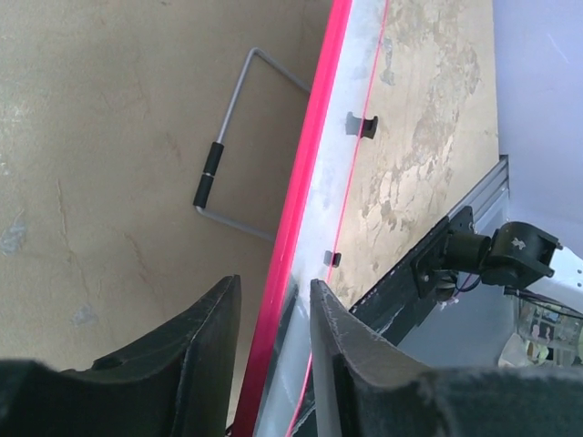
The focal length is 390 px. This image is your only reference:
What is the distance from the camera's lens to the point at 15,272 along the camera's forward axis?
0.785 ft

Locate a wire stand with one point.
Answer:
(214, 157)

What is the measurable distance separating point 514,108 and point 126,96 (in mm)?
727

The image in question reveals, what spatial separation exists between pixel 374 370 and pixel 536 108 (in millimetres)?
814

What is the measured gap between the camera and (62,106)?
0.808 ft

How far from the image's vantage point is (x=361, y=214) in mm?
480

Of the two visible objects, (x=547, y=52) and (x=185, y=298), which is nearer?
(x=185, y=298)

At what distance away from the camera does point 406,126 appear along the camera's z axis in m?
0.528

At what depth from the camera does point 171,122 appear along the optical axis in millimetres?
298

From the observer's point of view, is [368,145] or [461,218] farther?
[461,218]

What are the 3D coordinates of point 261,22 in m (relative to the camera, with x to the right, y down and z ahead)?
(-0.026, -0.172, 0.344)

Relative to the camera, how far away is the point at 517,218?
2.738ft

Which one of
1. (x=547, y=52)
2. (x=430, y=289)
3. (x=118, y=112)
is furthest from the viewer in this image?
(x=547, y=52)

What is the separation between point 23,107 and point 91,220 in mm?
79

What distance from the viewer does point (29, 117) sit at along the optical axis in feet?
0.770

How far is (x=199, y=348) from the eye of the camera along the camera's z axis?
85 millimetres

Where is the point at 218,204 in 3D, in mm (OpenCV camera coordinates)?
(-62, -12, 335)

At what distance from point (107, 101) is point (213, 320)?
0.713 feet
